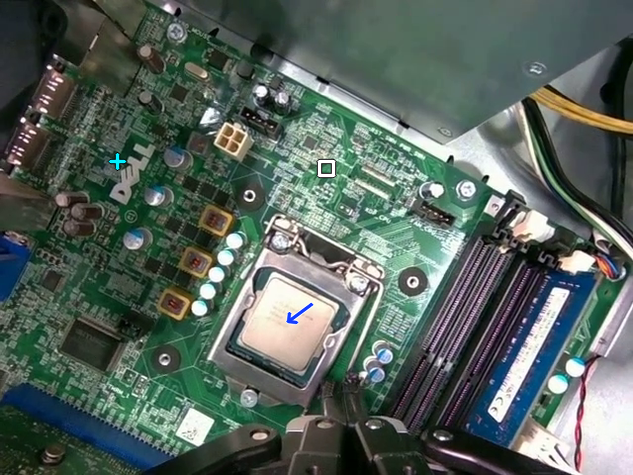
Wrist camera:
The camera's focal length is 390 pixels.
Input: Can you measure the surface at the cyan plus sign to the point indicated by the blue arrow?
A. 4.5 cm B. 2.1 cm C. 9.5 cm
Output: C
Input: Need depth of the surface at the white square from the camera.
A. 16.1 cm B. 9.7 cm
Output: A
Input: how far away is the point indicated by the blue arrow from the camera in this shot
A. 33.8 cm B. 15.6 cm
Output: B
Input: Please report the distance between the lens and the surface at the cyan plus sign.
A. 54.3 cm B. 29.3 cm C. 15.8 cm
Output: C
